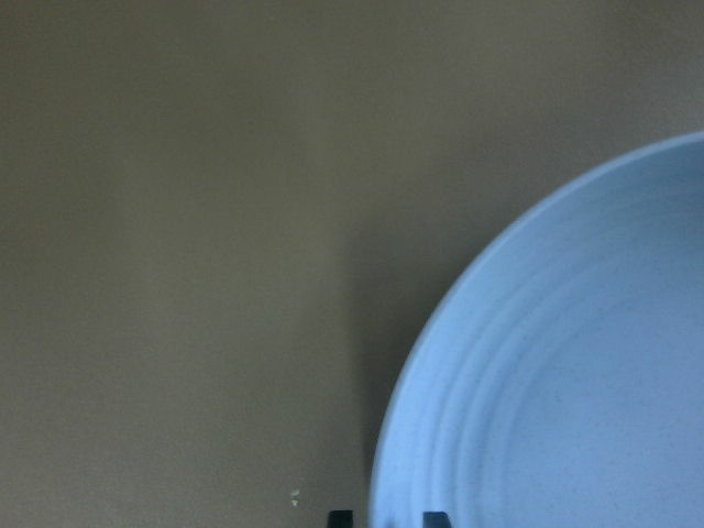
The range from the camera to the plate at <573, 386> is 0.170m.
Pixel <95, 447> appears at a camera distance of 0.171m.
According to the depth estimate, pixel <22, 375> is 0.170m from the camera.
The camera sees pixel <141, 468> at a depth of 0.172m.
